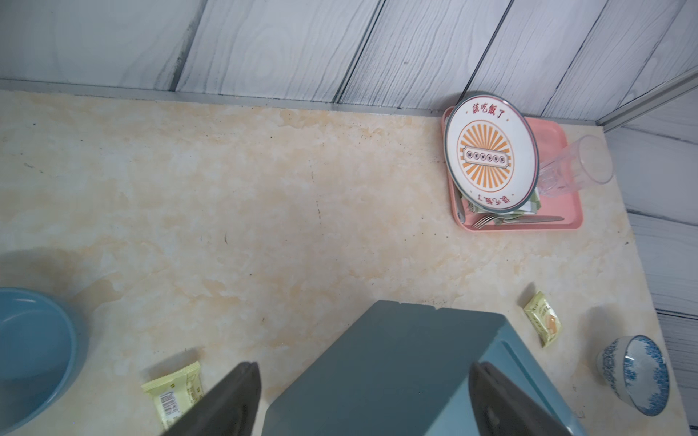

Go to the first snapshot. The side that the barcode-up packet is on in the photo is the left.
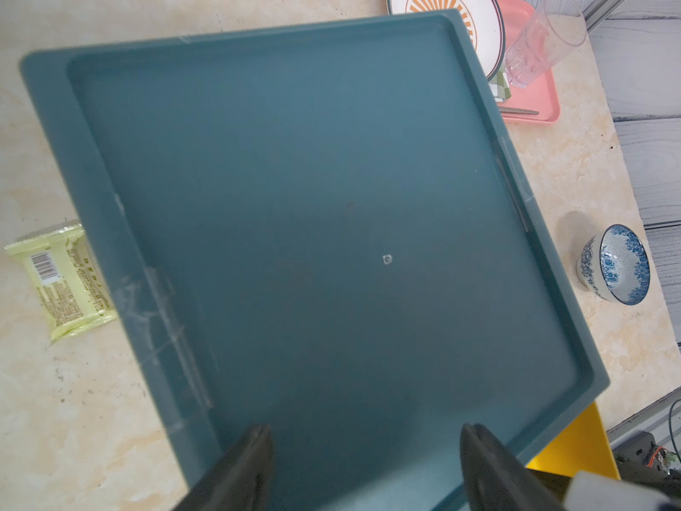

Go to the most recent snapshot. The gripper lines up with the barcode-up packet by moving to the left.
